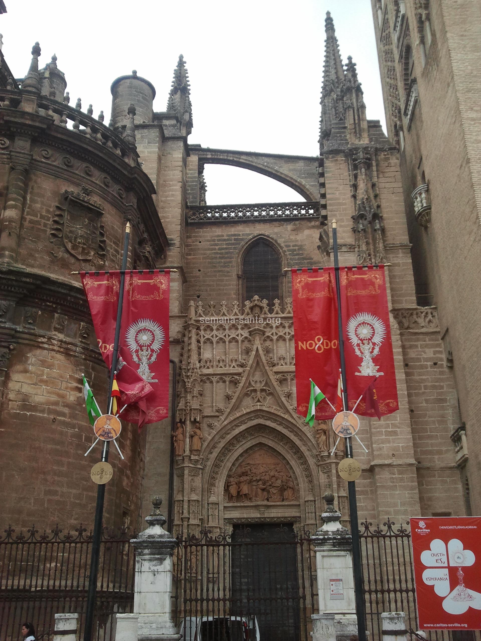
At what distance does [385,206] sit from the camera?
1944 centimetres

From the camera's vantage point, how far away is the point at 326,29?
94.8 feet

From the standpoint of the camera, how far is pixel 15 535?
488 inches

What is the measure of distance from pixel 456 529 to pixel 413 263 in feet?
38.5

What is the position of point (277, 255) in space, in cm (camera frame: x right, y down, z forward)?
(128, -224, 2239)

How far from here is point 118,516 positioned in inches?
566

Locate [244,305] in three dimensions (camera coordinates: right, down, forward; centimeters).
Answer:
(14, -49, 2153)

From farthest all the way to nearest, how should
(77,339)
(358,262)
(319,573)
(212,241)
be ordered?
1. (212,241)
2. (358,262)
3. (77,339)
4. (319,573)

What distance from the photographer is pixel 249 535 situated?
1598 centimetres

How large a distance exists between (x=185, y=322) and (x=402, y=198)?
7.48 meters

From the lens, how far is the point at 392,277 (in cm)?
1834

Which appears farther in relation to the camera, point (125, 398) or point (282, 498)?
point (282, 498)

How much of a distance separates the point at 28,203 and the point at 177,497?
7761 mm

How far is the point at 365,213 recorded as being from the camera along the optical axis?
18812 millimetres

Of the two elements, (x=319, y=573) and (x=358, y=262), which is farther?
(x=358, y=262)

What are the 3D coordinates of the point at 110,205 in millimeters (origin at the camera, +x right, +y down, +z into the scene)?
(-3316, -2934, 16594)

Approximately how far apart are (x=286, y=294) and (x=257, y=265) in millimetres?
1915

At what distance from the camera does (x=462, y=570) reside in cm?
1034

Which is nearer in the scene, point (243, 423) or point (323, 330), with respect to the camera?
point (323, 330)

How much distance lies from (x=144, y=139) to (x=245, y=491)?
12028mm

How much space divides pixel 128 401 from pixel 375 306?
4.66 meters

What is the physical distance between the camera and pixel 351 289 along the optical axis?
11789 millimetres

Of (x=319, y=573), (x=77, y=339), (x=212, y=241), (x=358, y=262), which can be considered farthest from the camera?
(x=212, y=241)
